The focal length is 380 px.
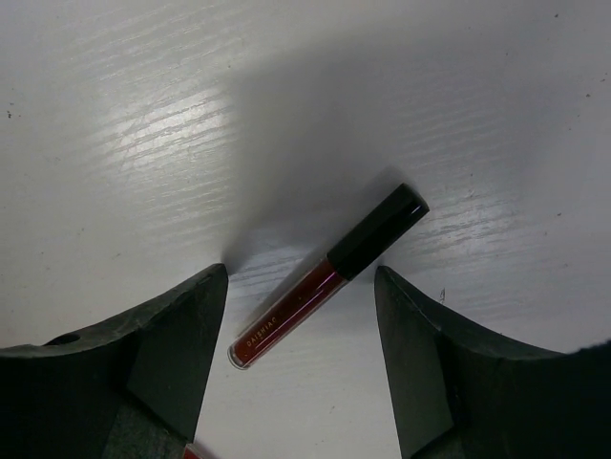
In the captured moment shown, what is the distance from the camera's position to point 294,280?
6.02 inches

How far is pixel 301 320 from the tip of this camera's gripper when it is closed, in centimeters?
1.9

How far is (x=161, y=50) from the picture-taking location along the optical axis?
0.117 metres

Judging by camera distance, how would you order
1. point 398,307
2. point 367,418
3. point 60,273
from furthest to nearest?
point 367,418
point 60,273
point 398,307

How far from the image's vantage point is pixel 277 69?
0.118 meters

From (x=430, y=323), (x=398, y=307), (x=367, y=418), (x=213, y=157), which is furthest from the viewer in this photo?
(x=367, y=418)

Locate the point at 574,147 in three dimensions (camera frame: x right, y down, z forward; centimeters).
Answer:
(8.8, -2.7, 12.5)

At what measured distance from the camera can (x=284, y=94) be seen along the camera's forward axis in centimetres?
12.1

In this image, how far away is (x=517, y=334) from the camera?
0.526 ft

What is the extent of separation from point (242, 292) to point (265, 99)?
7.8 cm

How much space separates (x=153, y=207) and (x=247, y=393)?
0.336 ft

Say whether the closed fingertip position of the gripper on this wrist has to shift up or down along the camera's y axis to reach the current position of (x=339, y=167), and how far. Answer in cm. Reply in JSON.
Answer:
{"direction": "up", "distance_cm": 4.0}

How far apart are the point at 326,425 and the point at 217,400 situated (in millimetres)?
57

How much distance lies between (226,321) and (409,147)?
105mm

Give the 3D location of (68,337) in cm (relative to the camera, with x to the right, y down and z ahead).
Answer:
(-5.2, 2.3, 7.8)

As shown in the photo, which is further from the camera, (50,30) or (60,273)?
(60,273)

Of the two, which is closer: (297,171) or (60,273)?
(297,171)

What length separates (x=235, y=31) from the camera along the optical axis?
0.373 ft

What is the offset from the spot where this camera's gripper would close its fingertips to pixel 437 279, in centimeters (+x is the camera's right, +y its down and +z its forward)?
(5.5, 0.2, 0.1)

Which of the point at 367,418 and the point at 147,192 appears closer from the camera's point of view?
the point at 147,192

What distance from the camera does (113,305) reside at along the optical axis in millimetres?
163

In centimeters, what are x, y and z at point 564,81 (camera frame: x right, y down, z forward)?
(7.8, -4.5, 11.6)

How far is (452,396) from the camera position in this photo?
2.66 inches

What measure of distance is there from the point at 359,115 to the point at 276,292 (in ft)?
0.255

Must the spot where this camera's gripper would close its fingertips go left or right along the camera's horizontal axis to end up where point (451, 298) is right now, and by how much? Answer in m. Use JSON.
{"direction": "right", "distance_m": 0.062}

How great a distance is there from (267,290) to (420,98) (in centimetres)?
9.3

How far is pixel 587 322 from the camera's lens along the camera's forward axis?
0.512ft
